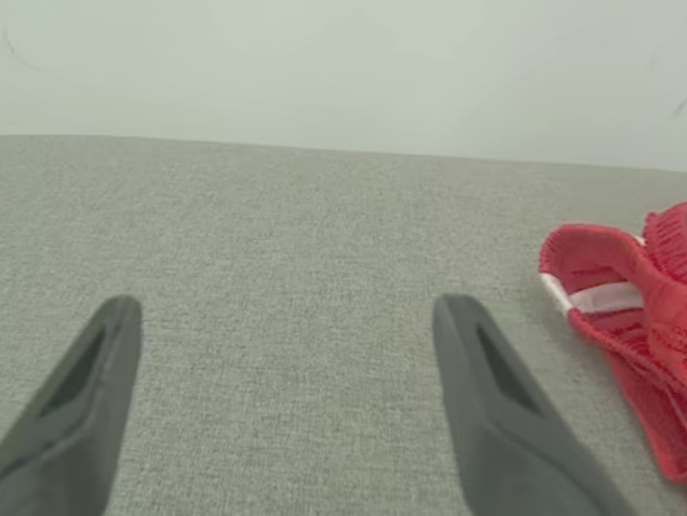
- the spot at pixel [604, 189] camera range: 0.45 m.
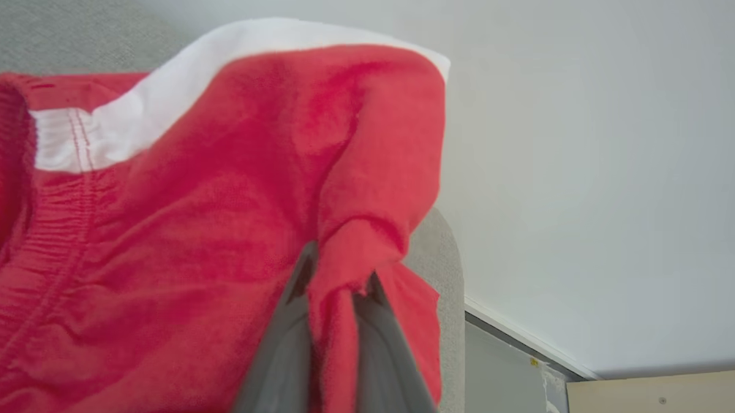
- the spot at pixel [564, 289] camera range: 0.58 m.
